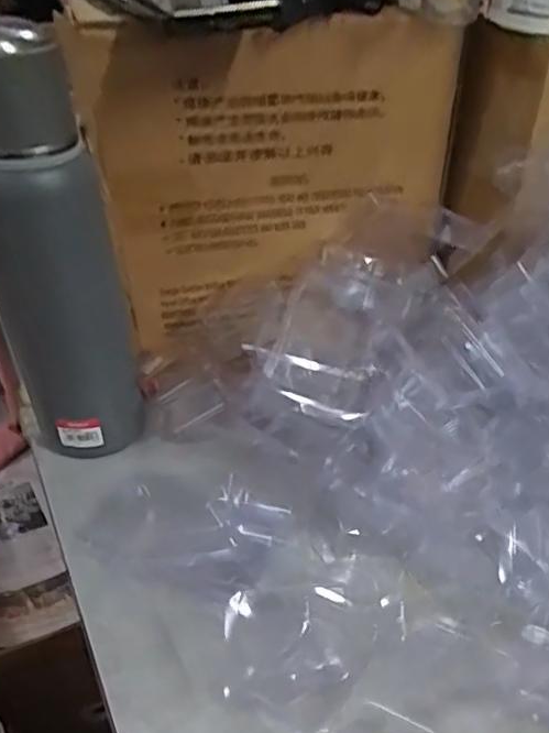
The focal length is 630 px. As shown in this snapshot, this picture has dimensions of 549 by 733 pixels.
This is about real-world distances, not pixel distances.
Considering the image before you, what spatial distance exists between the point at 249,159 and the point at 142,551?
315 mm

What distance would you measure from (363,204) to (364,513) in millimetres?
266

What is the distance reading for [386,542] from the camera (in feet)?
1.459

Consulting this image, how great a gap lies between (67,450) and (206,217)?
22.0 cm

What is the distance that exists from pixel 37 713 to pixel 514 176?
0.966 m

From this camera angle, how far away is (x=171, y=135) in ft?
1.701

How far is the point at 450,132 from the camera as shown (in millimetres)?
580

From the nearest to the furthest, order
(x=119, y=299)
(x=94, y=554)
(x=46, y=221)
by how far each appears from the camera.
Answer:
(x=94, y=554) → (x=46, y=221) → (x=119, y=299)

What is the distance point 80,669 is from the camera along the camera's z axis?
0.923 m

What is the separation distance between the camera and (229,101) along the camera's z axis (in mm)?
515

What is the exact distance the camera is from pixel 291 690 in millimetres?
352

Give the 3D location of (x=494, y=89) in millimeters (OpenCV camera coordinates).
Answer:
(179, -212, 555)

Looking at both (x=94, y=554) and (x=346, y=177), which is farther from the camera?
(x=346, y=177)

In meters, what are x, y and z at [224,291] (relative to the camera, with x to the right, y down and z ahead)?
(-0.040, -0.058, 0.586)

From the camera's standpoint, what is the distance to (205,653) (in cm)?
37.6

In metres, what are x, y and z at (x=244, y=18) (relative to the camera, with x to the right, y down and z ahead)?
(-0.015, -0.207, 0.458)

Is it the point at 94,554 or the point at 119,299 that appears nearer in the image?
the point at 94,554

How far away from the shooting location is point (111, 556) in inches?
17.36

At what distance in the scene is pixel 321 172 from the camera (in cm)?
56.8

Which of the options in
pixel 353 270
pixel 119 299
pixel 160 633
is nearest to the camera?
pixel 160 633

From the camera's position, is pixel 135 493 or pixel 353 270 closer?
pixel 135 493

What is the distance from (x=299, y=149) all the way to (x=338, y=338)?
14.9 cm

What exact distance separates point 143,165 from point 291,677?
15.21 inches
